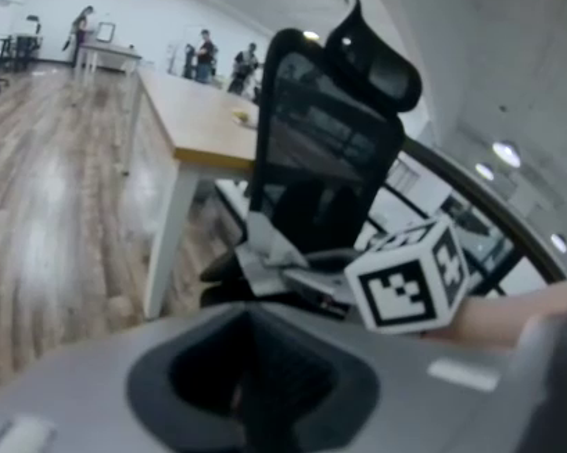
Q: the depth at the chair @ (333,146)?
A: 438 mm
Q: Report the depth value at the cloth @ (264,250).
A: 274 mm
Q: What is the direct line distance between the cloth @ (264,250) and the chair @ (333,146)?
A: 297 mm
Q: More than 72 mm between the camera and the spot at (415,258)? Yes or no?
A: yes
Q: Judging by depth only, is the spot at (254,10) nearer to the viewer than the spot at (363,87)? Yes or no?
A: no
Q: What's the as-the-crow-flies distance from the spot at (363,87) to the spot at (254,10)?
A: 5603 mm
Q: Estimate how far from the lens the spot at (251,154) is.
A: 423 mm
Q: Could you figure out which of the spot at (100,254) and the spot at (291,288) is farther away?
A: the spot at (100,254)
